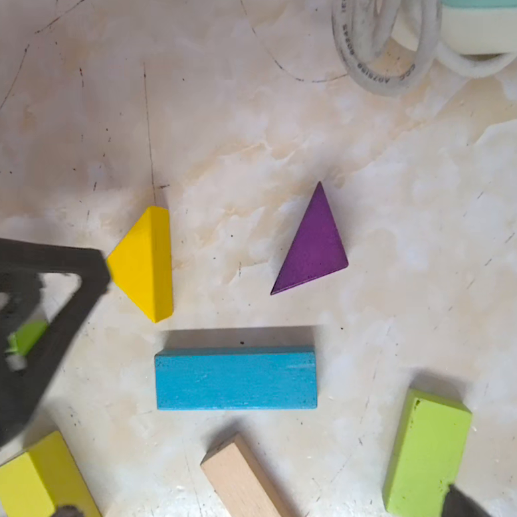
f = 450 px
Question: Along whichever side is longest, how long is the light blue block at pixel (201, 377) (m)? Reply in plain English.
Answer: The physical length of the light blue block at pixel (201, 377) comes to roughly 0.089 m.

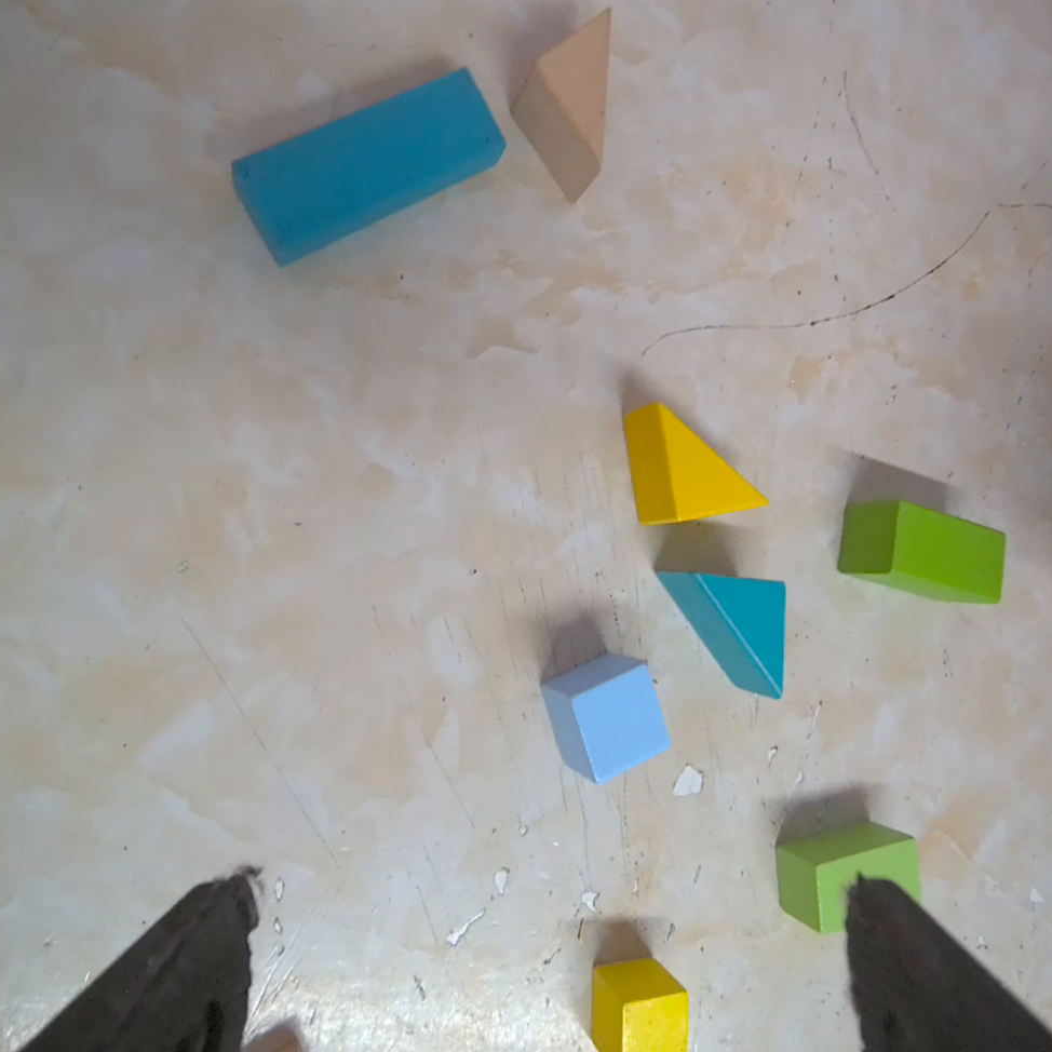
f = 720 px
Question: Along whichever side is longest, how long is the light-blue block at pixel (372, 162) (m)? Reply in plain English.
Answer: The physical length of the light-blue block at pixel (372, 162) comes to roughly 0.091 m.

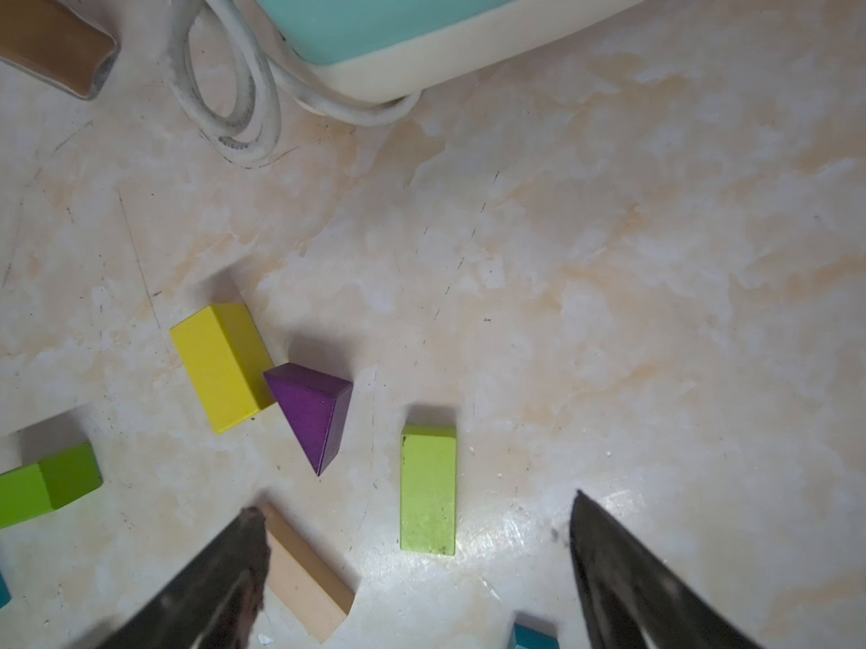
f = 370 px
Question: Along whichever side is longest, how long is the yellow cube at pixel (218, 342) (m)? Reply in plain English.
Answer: The physical length of the yellow cube at pixel (218, 342) comes to roughly 0.059 m.

